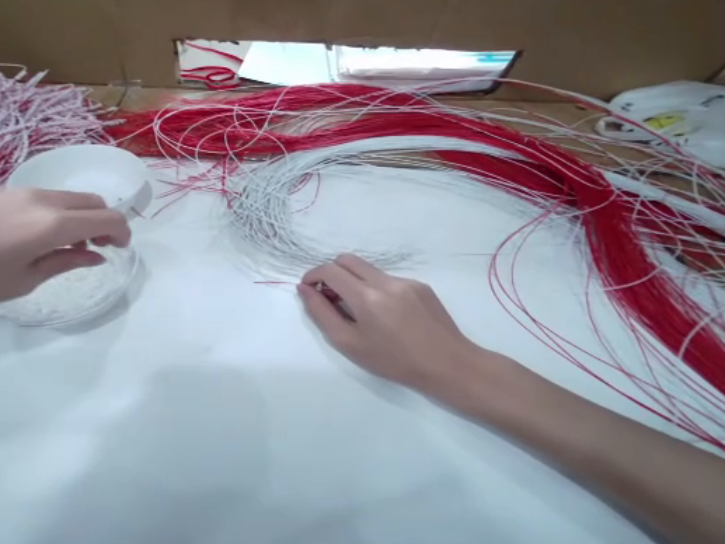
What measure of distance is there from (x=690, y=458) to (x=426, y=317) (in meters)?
0.139

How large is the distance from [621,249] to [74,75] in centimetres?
63.4

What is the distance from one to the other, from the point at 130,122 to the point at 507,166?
0.407 meters

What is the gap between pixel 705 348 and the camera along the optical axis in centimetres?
41.8

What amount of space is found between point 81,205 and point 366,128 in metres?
0.380

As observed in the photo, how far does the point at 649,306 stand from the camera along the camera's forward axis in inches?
16.76

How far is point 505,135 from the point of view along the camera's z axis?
520 mm

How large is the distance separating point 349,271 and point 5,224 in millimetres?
215

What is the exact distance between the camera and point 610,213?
467mm

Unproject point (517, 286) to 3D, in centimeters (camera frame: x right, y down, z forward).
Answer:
(11.4, 1.1, 40.9)

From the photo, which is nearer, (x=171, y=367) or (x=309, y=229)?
(x=171, y=367)

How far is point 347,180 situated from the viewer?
0.446 meters

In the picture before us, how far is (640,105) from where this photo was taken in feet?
1.970

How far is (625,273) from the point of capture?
17.21 inches

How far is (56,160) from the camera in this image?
325mm

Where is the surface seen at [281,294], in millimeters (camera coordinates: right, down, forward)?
(-63, 23, 348)

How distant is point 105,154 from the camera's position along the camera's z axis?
0.337 meters

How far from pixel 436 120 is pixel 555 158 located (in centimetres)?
12.9

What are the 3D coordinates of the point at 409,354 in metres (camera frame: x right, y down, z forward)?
(0.024, 0.064, 0.302)
